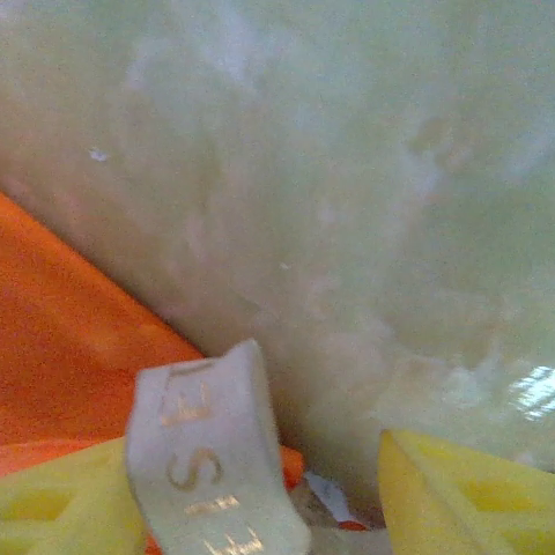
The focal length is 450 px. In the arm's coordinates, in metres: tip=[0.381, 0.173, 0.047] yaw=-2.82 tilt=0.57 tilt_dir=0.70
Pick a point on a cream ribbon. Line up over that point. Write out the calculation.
Cream ribbon: at (214, 463)
Spot straight below the gripper: (328, 355)
Offset right in the image ≈ -0.001 m
Offset up in the image ≈ 0.016 m, ignoring height (the point only appears below the landing spot because of the viewpoint)
Image right, in the arm's axes = (cos(yaw), sin(yaw)) = (cos(-2.82), sin(-2.82)) = (-0.949, -0.316)
Image up, in the arm's axes = (-sin(yaw), cos(yaw)) = (0.316, -0.949)
Move = offset right × image right + offset up × image up = -0.001 × (-0.949, -0.316) + 0.016 × (0.316, -0.949) = (0.006, -0.015) m
New position = tip + move = (0.381, 0.173) + (0.006, -0.015) = (0.387, 0.158) m
Distance to move = √(0.006² + (-0.015)²) = 0.016 m
Lined up to begin with (within 0.02 m)? 0.016 < 0.02, so yes
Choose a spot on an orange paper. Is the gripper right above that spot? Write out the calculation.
Orange paper: at (0, 335)
Spot straight below the gripper: (328, 355)
Offset right in the image ≈ -0.065 m
Offset up in the image ≈ 0.012 m
Image right, in the arm's axes = (cos(yaw), sin(yaw)) = (cos(-2.82), sin(-2.82)) = (-0.949, -0.316)
Image up, in the arm's axes = (-sin(yaw), cos(yaw)) = (0.316, -0.949)
Move = offset right × image right + offset up × image up = -0.065 × (-0.949, -0.316) + 0.012 × (0.316, -0.949) = (0.065, 0.009) m
New position = tip + move = (0.381, 0.173) + (0.065, 0.009) = (0.446, 0.182) m
Distance to move = √(0.065² + 0.009²) = 0.066 m
Lined up (within 0.02 m)? 0.066 ≥ 0.02, so no
